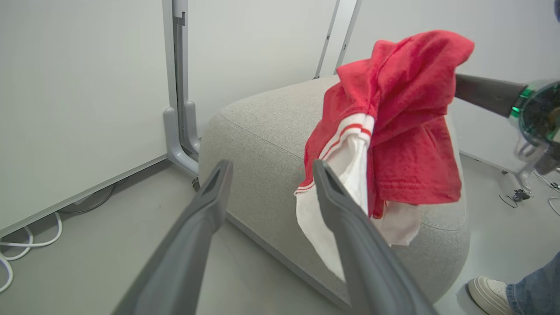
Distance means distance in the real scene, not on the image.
What's the length of the vector from the point at (66, 177) to the point at (484, 157)?

1797 mm

What's farther from the viewpoint: the point at (484, 157) or the point at (142, 96)?

the point at (484, 157)

Using depth, how far is the point at (335, 290) from the point at (431, 137)?

367 mm

Compared with the point at (335, 290), is the point at (136, 77) closer to the camera? (yes/no)

no

Depth to the point at (431, 137), please.

163 mm

